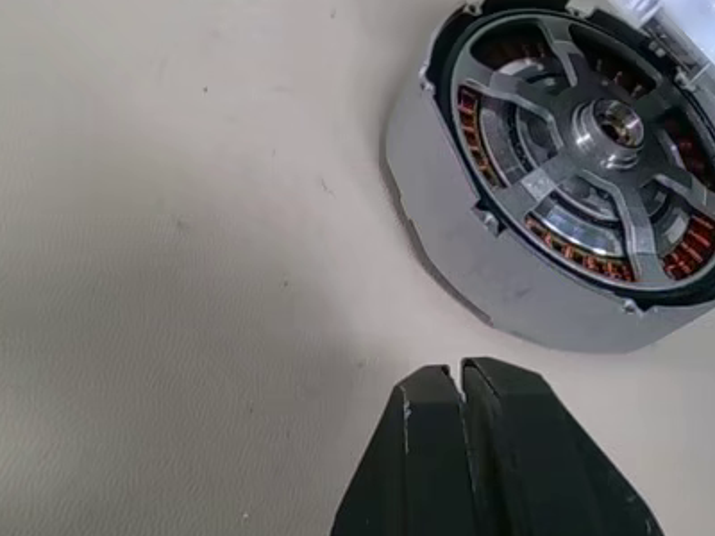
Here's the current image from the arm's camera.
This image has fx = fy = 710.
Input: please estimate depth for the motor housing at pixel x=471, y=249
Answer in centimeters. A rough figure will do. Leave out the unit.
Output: 14
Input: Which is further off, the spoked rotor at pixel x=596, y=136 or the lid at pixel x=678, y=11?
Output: spoked rotor
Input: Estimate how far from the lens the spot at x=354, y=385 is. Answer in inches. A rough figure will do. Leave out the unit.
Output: 5
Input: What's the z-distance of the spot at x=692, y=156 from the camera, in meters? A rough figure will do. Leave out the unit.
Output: 0.17
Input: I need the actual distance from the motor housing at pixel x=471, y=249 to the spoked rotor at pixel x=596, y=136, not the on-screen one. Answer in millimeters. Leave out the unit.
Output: 40
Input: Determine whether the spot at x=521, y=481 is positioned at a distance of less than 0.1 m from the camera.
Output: yes
